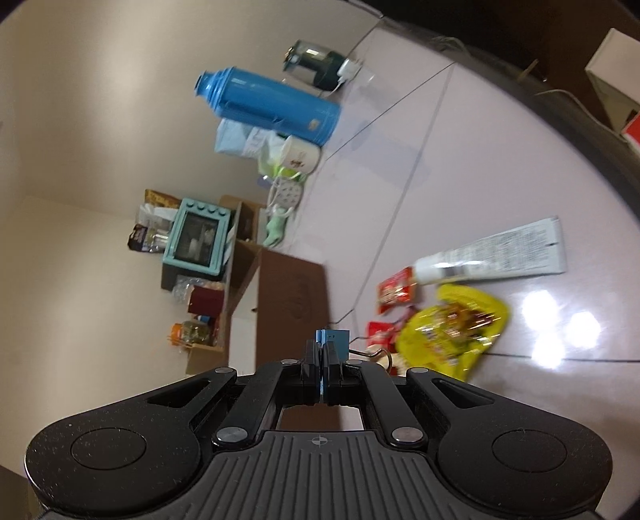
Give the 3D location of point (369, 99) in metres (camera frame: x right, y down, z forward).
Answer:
(0.101, -0.366, 0.532)

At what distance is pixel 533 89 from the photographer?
7.97 inches

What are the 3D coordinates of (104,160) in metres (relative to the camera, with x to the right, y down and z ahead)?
(-1.215, -0.656, 1.268)

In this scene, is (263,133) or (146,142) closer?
(263,133)

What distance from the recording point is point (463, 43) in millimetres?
306

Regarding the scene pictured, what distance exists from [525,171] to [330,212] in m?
0.399

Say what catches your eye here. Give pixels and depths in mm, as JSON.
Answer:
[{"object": "white tube", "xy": [492, 256], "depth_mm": 220}, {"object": "yellow snack bag", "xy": [452, 332], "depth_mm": 236}]

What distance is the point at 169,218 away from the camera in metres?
1.463

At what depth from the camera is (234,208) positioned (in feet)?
5.394

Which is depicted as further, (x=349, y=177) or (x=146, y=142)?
(x=146, y=142)

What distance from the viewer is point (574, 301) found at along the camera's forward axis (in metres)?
0.159

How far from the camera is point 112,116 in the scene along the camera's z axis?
1.083 m

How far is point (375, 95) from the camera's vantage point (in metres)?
0.511

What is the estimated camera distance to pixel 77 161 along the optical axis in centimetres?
121.5

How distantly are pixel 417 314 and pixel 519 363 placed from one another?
11.2cm

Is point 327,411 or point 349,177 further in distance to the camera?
point 349,177

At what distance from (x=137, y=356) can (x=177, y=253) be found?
21.84 inches

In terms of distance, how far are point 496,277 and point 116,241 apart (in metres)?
1.905
